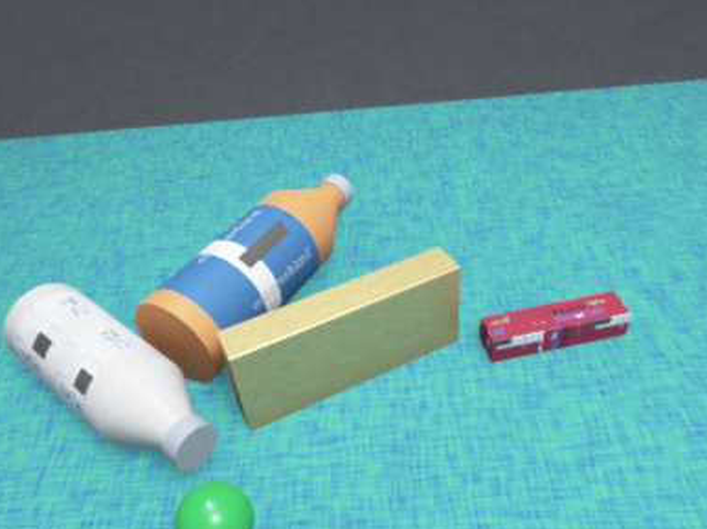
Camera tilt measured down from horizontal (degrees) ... 39
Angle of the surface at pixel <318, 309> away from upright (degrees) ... 90
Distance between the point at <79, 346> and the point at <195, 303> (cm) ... 7.5
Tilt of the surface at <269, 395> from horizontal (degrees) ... 90
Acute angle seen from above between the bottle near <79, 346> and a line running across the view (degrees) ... 42
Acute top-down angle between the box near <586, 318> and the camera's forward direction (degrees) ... 83
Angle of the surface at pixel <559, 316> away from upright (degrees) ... 89
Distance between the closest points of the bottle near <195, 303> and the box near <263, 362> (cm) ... 1.3
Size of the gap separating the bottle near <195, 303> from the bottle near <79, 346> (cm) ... 0.5
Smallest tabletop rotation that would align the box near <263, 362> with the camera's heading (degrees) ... 68
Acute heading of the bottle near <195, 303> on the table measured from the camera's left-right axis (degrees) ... 59
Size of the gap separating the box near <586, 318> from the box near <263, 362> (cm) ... 1.5
